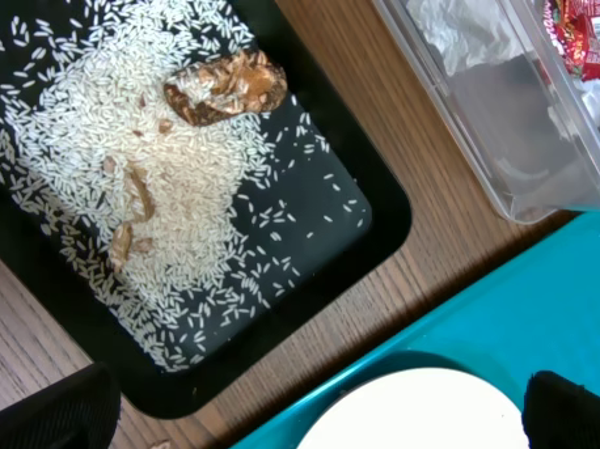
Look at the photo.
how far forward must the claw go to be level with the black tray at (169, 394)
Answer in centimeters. ~10.6 centimeters
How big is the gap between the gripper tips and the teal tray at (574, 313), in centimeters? ~29.4 centimeters
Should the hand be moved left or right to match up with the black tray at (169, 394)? left
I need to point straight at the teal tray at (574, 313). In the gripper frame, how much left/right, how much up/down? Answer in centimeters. right by 18.9 centimeters, down by 12.0 centimeters
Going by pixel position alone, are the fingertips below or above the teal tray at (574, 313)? below
